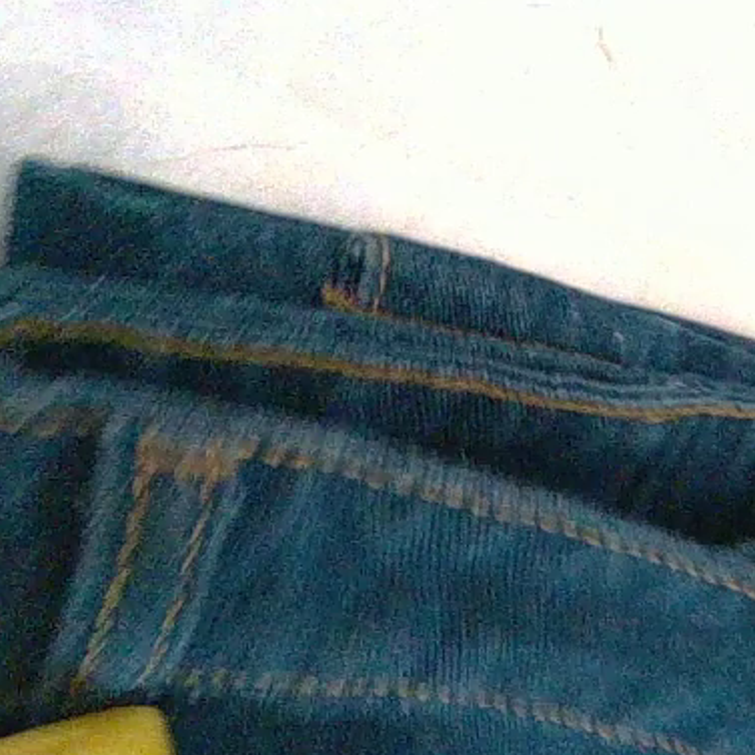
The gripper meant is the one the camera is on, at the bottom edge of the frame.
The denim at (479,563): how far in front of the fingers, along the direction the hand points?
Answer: 2.7 centimeters
